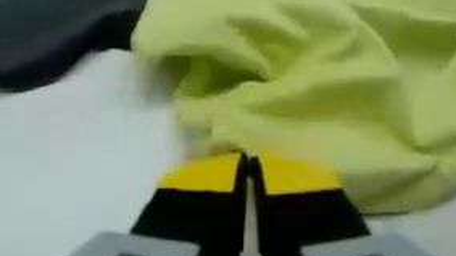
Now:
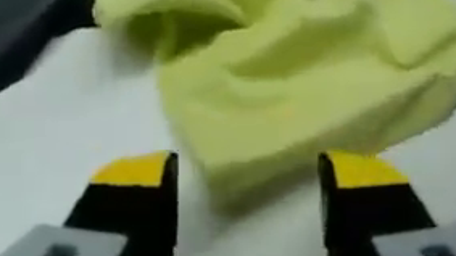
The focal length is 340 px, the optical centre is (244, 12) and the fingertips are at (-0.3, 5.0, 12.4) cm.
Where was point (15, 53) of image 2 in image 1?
[52, 60]
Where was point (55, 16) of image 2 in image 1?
[95, 35]
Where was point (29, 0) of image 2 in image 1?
[76, 10]
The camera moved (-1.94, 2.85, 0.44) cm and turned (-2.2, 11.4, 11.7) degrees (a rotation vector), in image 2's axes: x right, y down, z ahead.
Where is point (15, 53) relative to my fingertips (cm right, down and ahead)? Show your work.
Match in image 1: (52, 60)
Lens distortion: too large to triangulate
Depth ~ 16.4 cm
Right of the camera ~ -13.4 cm
Down from the camera ~ 2.4 cm
From the fingertips = (right, down, depth) - fingertips = (-13.4, 2.4, 16.4) - (-0.3, 5.0, 12.4) = (-13.1, -2.6, 4.0) cm
Between the fingers? no
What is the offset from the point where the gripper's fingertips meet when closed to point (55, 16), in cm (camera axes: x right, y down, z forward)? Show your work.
Match in image 1: (95, 35)
Lens distortion: too large to triangulate
Depth ~ 18.9 cm
Right of the camera ~ -11.8 cm
Down from the camera ~ 0.3 cm
From the fingertips = (right, down, depth) - fingertips = (-11.8, 0.3, 18.9) - (-0.3, 5.0, 12.4) = (-11.5, -4.7, 6.5) cm
Between the fingers? no
